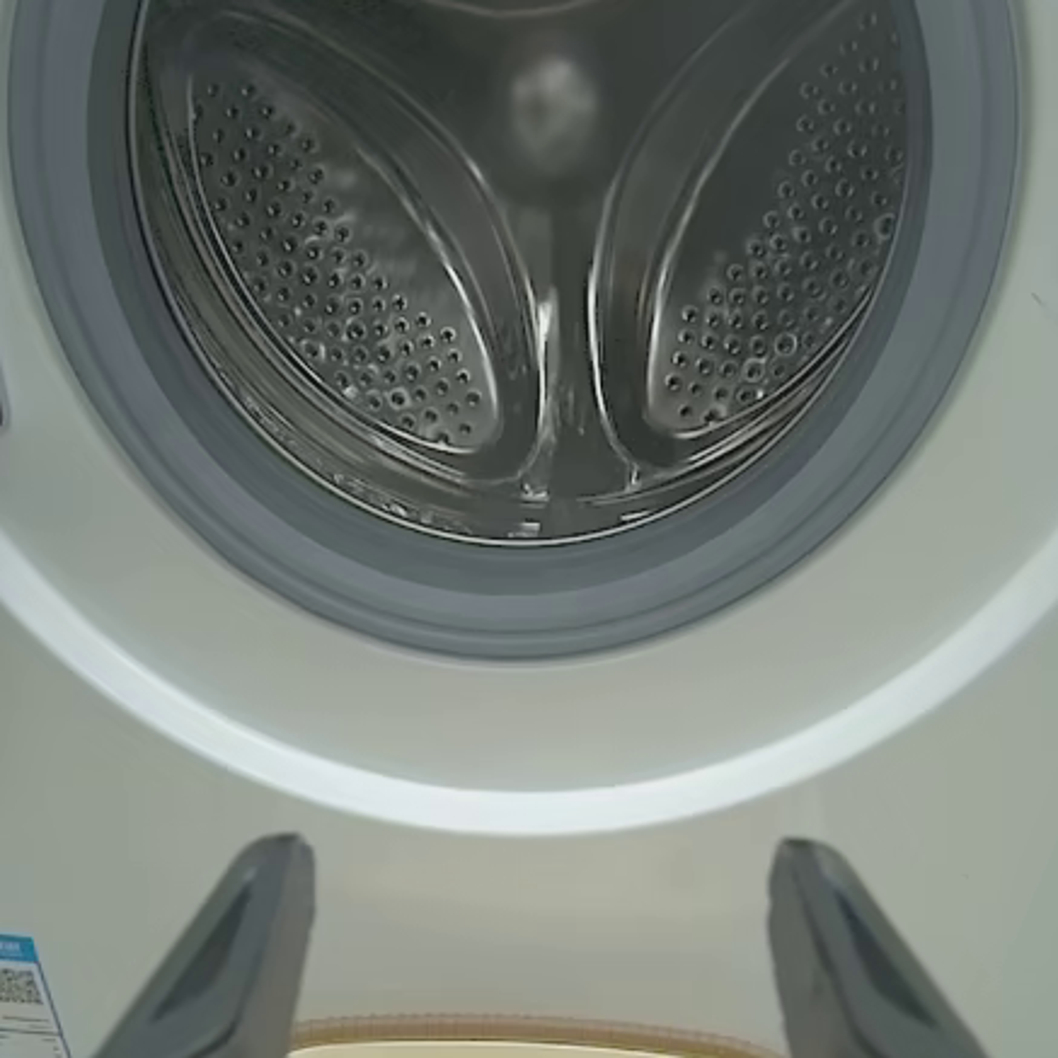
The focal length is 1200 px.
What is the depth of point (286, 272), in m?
0.429
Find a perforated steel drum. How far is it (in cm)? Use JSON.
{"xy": [541, 223], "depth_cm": 41.8}
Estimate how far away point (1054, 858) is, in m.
0.485
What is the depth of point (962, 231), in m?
0.372
